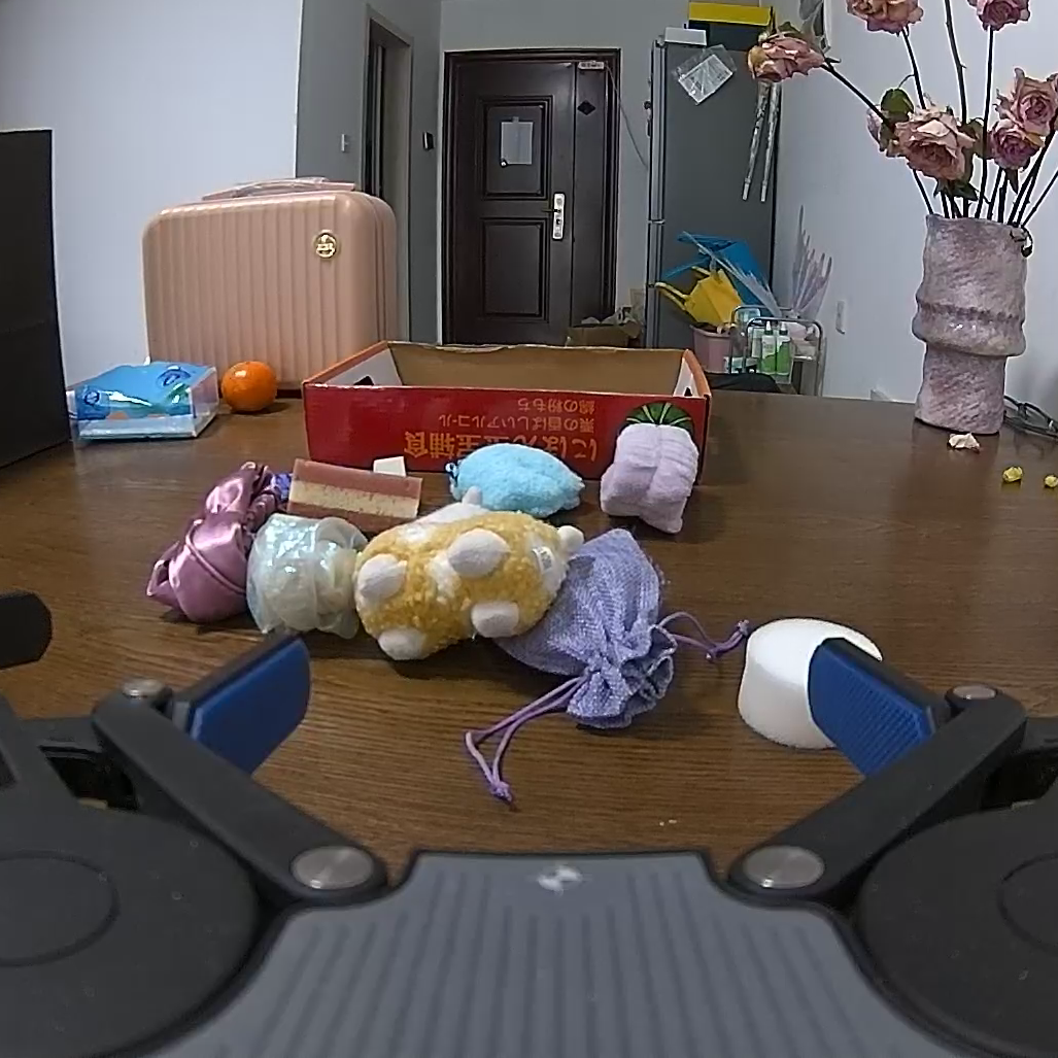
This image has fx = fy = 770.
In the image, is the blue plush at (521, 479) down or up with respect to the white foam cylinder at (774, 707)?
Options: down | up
up
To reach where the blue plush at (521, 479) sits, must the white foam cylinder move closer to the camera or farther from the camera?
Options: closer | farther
farther
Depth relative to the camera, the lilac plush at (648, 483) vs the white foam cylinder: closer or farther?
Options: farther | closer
farther
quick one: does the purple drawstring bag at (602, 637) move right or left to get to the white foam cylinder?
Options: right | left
right
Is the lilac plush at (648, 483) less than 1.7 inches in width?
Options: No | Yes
No
